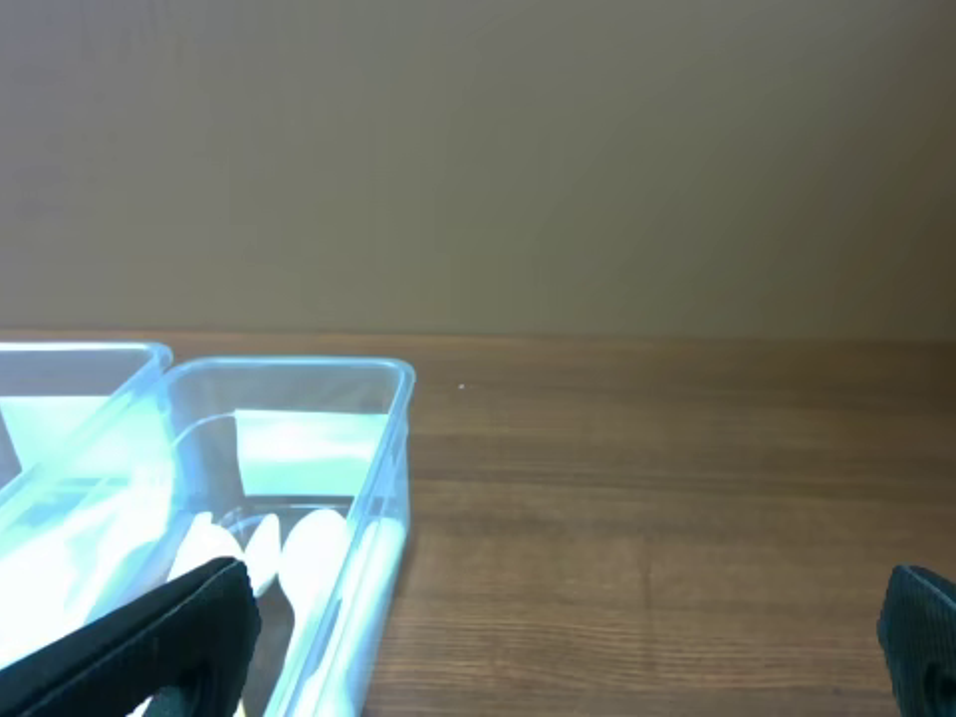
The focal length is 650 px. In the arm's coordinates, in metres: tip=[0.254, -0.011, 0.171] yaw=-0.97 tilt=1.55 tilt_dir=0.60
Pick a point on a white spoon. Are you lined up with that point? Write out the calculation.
White spoon: pixel (315, 546)
Going straight down, the gripper lands: below the image
Error right in the image ≈ -0.132 m
Error up in the image ≈ 0.193 m
Image right, in the arm's axes = (cos(yaw), sin(yaw)) = (cos(-0.97), sin(-0.97)) = (0.565, -0.825)
Image up, in the arm's axes = (-sin(yaw), cos(yaw)) = (0.825, 0.565)
Move = error right · image right + error up · image up = -0.132 · (0.565, -0.825) + 0.193 · (0.825, 0.565) = (0.085, 0.218) m
Goal = tip + move = (0.254, -0.011) + (0.085, 0.218) = (0.339, 0.207) m
Length of the move = √(0.085² + 0.218²) = 0.234 m
Lined up (within 0.02 m)? 0.234 ≥ 0.02, so no
